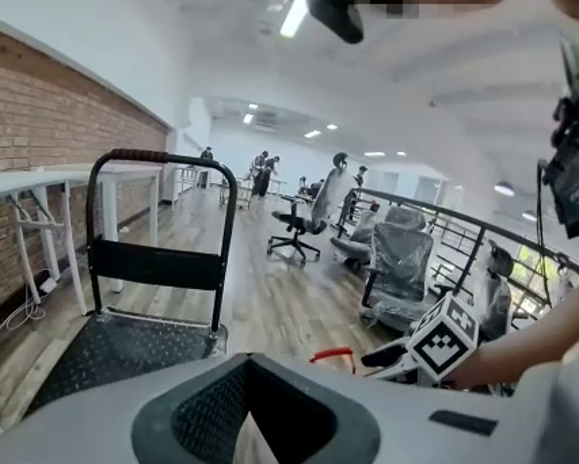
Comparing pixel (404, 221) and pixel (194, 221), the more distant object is pixel (194, 221).
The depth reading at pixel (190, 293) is 117cm.
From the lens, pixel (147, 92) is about 167cm away.
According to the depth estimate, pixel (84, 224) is 113cm from the camera.
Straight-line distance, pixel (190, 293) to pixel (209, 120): 506cm.
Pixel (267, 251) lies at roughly 222cm from the camera.
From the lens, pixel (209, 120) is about 473cm away.
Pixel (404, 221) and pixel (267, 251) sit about 135cm from each other.
